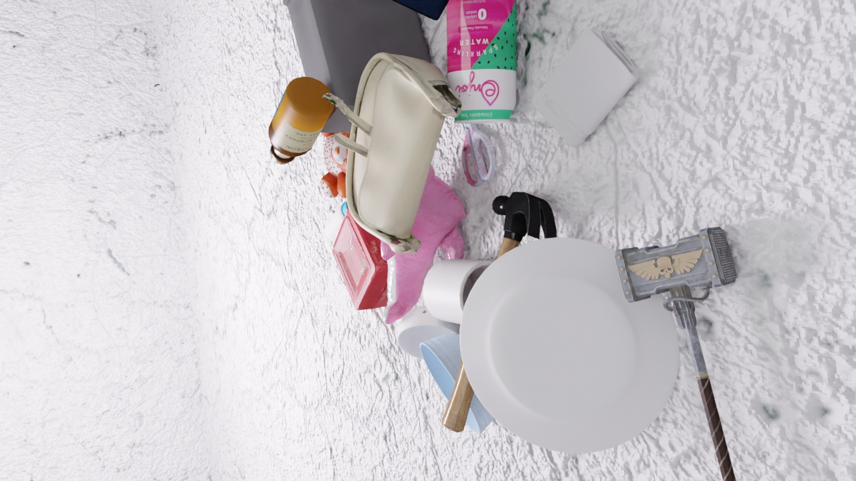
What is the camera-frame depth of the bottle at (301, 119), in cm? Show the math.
Edge pixels: (322, 82), (276, 160)
True size parallel to the image plane ≈ 12.9 cm
Apparent size = √((322 − 276)² + (160 − 82)²) = 91 px
Focal length ≈ 610 px
Depth = focal length × true size / apparent size = 610 × 12.9 / 91 = 86.5 cm
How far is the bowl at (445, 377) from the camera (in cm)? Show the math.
Edge pixels: (437, 336), (477, 433)
True size parallel to the image plane ≈ 15.0 cm
Apparent size = √((477 − 437)² + (433 − 336)²) = 105 px
Depth = focal length × true size / apparent size = 610 × 15.0 / 105 = 87.1 cm
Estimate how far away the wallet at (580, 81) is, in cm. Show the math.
Edge pixels: (619, 45), (550, 126)
True size parallel to the image plane ≈ 11.9 cm
Apparent size = √((619 − 550)² + (126 − 45)²) = 106 px
Depth = focal length × true size / apparent size = 610 × 11.9 / 106 = 68.5 cm
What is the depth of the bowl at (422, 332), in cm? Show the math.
Edge pixels: (409, 355), (454, 323)
True size parallel to the image plane ≈ 8.4 cm
Apparent size = √((454 − 409)² + (355 − 323)²) = 55 px
Depth = focal length × true size / apparent size = 610 × 8.4 / 55 = 93.2 cm
